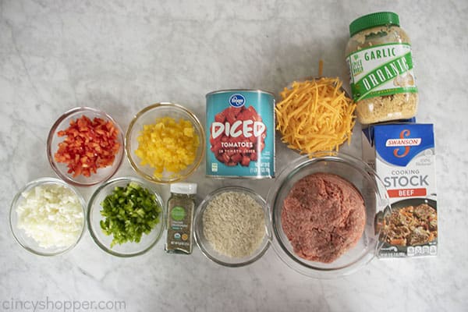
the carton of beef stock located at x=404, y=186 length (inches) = 7.6
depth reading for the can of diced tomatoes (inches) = 23.6
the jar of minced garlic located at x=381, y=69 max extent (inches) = 6.0
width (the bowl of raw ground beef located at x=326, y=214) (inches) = 7.0
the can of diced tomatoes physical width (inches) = 3.7
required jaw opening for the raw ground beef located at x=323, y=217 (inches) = 4.7
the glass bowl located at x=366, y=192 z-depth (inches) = 24.8
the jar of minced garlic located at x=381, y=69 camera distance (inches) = 24.0
